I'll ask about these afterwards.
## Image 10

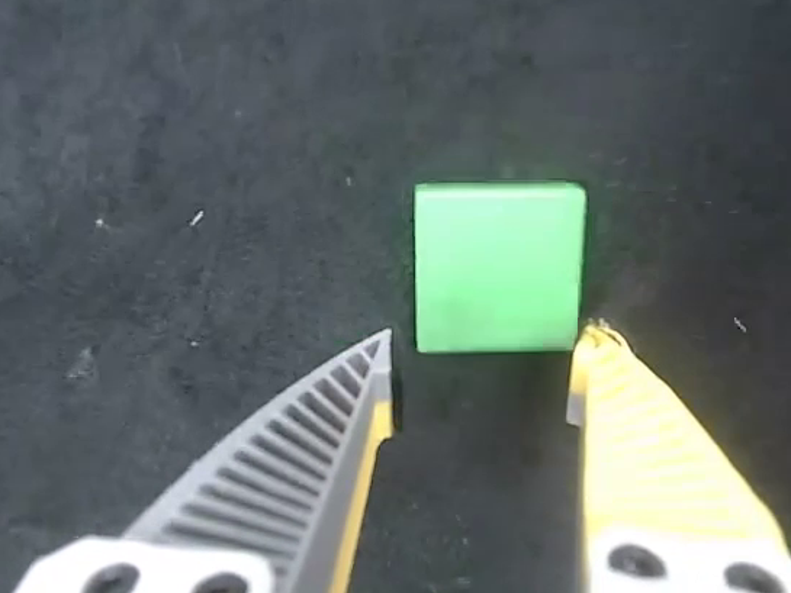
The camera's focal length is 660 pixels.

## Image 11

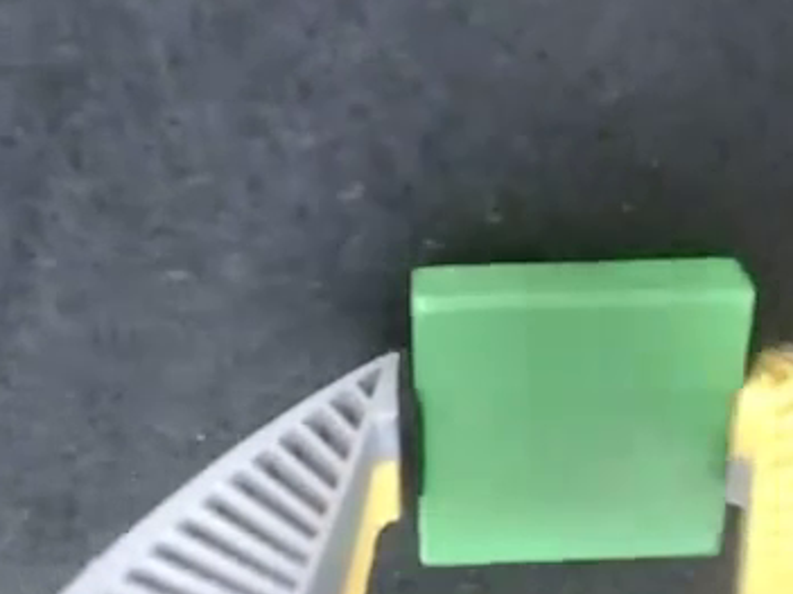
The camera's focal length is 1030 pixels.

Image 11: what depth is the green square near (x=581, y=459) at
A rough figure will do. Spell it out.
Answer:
Four inches.
